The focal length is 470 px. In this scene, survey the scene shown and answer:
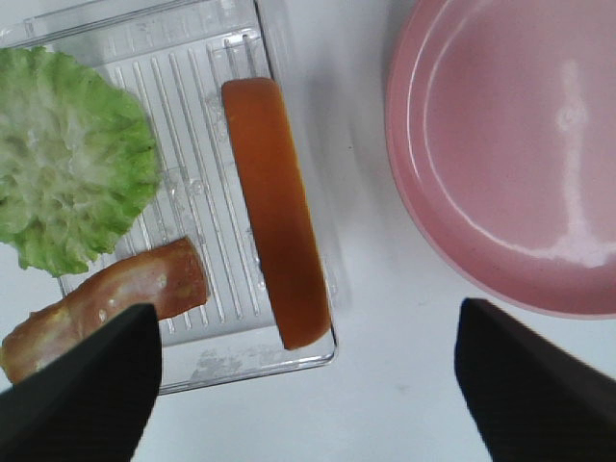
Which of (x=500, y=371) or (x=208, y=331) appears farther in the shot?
(x=208, y=331)

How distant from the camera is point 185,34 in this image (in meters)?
0.266

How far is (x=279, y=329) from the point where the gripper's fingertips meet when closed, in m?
0.037

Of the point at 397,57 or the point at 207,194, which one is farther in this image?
the point at 207,194

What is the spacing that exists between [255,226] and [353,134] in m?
0.144

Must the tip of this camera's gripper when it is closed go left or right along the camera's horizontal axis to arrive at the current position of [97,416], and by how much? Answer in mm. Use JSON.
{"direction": "left", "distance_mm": 38}

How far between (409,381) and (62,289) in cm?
22.1

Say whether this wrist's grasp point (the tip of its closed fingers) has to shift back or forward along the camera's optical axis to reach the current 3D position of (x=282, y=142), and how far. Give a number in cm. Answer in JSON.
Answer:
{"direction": "forward", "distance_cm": 2.4}

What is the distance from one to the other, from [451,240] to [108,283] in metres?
0.194

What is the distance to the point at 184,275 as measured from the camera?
11.22 inches

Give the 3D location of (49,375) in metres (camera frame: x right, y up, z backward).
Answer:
(-0.045, -0.029, -0.083)

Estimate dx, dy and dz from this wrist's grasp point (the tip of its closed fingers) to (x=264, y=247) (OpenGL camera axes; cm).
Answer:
(-1.3, 2.0, -2.4)

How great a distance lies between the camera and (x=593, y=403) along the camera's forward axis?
0.240ft

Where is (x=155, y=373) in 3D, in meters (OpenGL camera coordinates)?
(-0.037, -0.040, -0.116)

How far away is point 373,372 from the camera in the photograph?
29.0 cm

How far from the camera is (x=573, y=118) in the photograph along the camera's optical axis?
0.256m

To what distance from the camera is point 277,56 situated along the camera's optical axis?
26.8 centimetres

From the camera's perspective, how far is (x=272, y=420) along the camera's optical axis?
29.9 cm

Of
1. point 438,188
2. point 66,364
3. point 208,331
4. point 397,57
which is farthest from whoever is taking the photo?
point 208,331

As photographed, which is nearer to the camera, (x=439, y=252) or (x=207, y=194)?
(x=439, y=252)

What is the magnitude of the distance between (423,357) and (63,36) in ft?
0.855

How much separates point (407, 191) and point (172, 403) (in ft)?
0.649

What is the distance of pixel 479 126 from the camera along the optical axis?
260 mm

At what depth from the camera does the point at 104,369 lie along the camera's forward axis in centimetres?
9.0

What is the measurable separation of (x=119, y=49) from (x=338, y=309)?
0.636ft

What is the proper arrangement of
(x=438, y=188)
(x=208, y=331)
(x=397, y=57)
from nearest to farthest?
1. (x=397, y=57)
2. (x=438, y=188)
3. (x=208, y=331)

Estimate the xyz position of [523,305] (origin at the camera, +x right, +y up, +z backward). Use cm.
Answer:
(11.5, -5.1, -25.3)
